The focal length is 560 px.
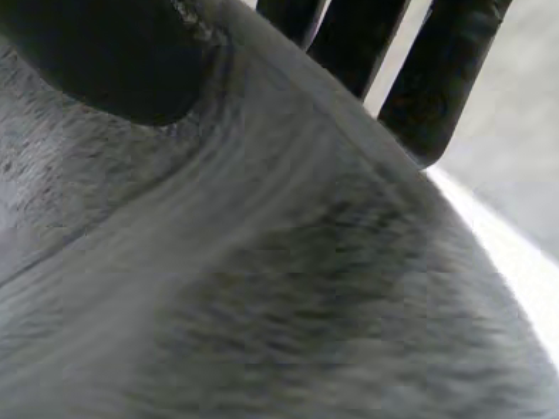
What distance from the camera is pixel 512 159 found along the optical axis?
0.654 metres

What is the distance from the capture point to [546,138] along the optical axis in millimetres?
631

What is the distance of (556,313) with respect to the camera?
1.868 ft

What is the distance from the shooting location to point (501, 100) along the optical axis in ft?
2.099

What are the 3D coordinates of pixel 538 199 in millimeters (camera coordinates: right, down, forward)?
(292, -13, 655)

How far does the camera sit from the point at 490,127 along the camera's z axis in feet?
2.146

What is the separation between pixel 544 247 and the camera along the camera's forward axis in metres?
0.669

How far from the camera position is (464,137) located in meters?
0.671

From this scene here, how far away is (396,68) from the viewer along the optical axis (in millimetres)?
679

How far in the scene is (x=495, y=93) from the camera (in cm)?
63.9
